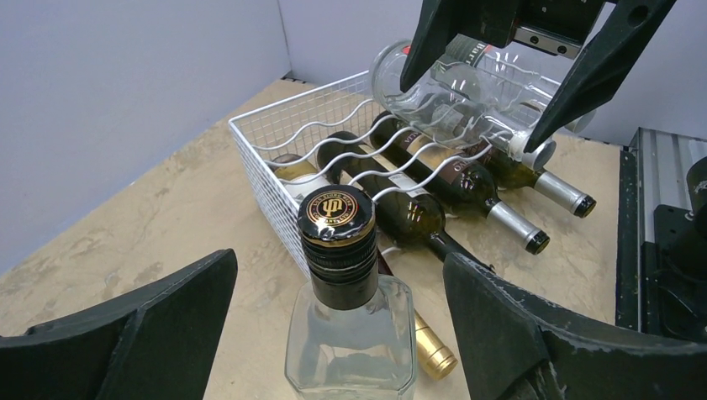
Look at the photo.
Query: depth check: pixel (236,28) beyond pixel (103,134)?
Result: yes
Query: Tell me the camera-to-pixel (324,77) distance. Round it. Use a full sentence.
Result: Looking through the camera, pixel (324,77) is about 34 inches away.
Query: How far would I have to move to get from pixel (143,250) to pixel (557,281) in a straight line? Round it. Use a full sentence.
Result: A straight line from pixel (143,250) to pixel (557,281) would be 21 inches long.
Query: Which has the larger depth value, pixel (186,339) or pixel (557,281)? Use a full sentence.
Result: Of pixel (186,339) and pixel (557,281), the more remote from the camera is pixel (557,281).
